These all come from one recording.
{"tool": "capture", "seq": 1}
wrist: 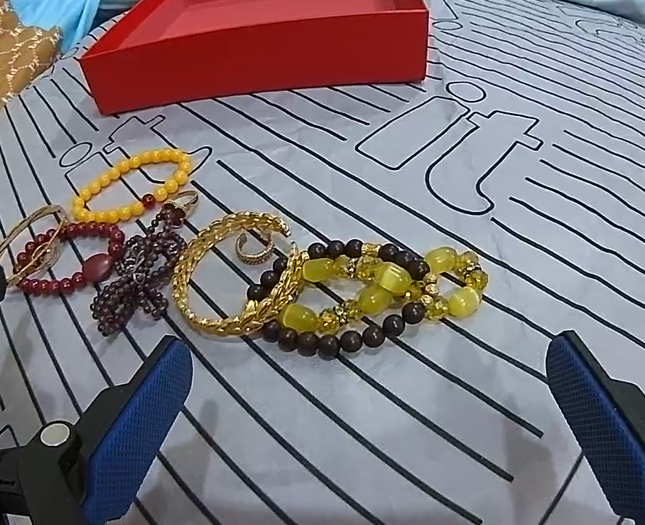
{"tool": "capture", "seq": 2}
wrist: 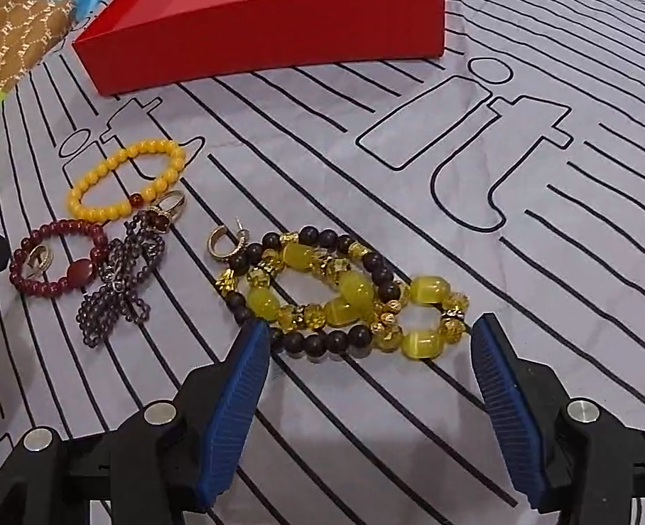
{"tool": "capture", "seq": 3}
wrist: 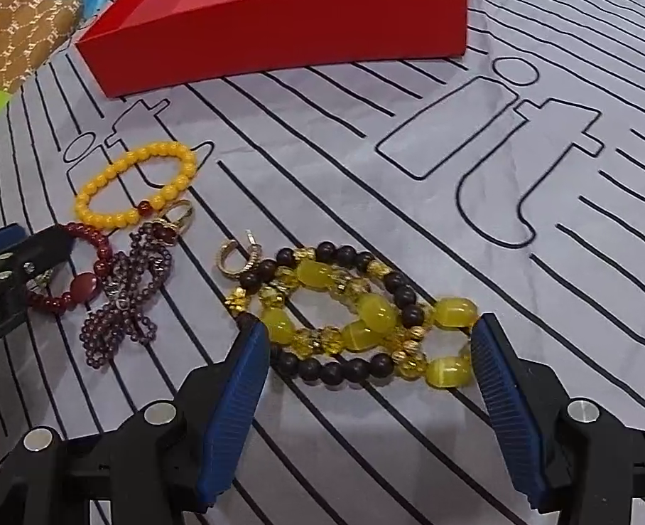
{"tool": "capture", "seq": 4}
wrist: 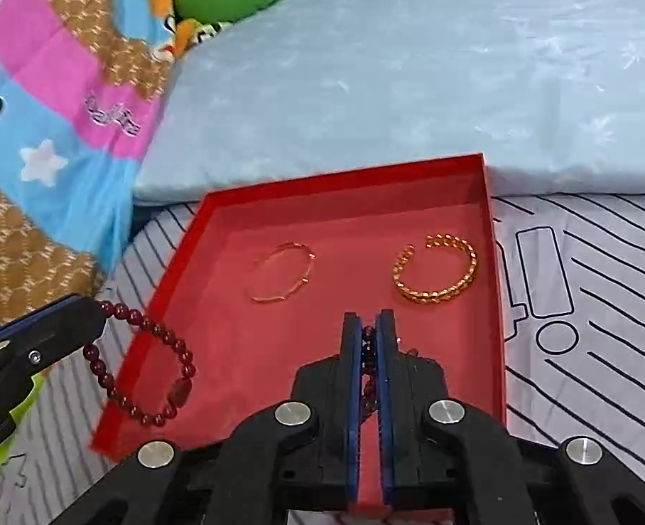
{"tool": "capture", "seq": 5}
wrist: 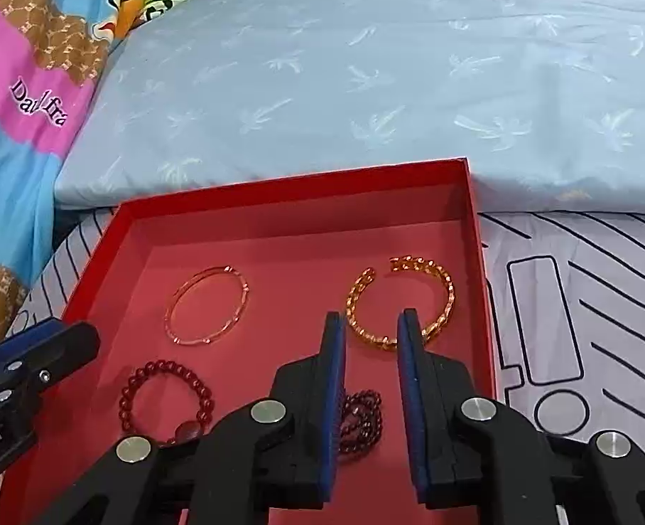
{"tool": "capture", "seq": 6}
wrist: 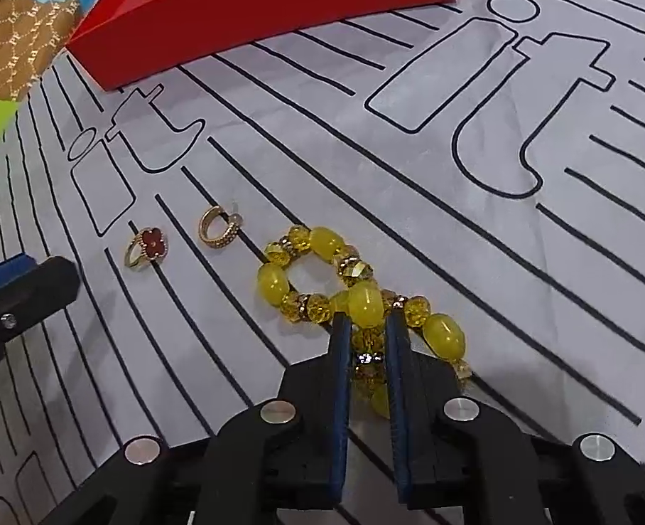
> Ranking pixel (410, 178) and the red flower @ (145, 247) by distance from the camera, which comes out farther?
That's the red flower @ (145, 247).
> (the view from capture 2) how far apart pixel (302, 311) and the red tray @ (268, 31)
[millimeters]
Approximately 161 millimetres.
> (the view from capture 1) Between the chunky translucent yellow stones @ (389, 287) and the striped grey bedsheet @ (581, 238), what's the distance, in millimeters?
Best guess: 96 millimetres.
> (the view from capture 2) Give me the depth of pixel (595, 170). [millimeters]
Roughly 171 millimetres.
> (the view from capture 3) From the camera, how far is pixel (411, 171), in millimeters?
Approximately 181 millimetres.
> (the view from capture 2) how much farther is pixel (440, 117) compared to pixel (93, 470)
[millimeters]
135 millimetres farther.
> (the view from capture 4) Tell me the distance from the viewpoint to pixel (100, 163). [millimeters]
Its depth is about 500 millimetres.
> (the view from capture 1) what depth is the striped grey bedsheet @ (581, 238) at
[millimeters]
Looks like 176 millimetres.
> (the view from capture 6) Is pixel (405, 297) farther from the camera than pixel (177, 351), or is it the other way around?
Farther: pixel (177, 351)
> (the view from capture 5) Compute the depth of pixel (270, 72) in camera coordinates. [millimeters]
Maybe 388 millimetres.
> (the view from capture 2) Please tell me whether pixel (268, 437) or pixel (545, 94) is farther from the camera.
That would be pixel (545, 94).
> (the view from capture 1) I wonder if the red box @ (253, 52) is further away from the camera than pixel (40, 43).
no
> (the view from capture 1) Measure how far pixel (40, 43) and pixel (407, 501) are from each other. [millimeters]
About 560 millimetres.
